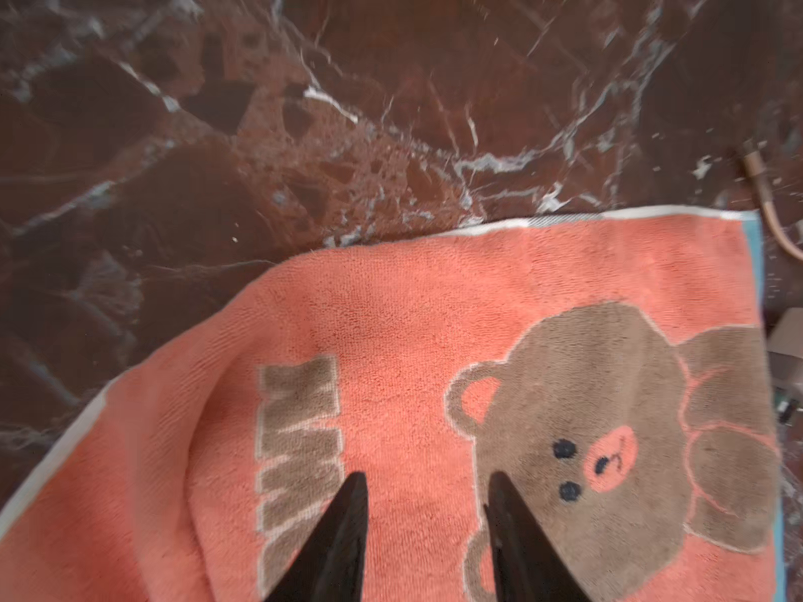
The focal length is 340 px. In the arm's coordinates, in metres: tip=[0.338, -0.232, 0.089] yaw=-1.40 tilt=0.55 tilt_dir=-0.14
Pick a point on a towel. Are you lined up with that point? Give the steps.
Towel: at (548, 349)
Spot straight below the gripper: (396, 416)
Error right in the picture: about 0.084 m
Error up in the picture: about 0.030 m
Picture right, in the arm's axes = (cos(yaw), sin(yaw)) = (cos(-1.40), sin(-1.40)) = (0.170, -0.985)
Picture up, in the arm's axes = (-sin(yaw), cos(yaw)) = (0.985, 0.170)
Move = error right * picture right + error up * picture up = 0.084 * (0.170, -0.985) + 0.030 * (0.985, 0.170) = (0.044, -0.078) m
New position = tip + move = (0.338, -0.232) + (0.044, -0.078) = (0.382, -0.310) m
Length of the move = sqrt(0.044^2 + (-0.078)^2) = 0.090 m
Lined up (within 0.02 m)? 0.090 >= 0.02, so no
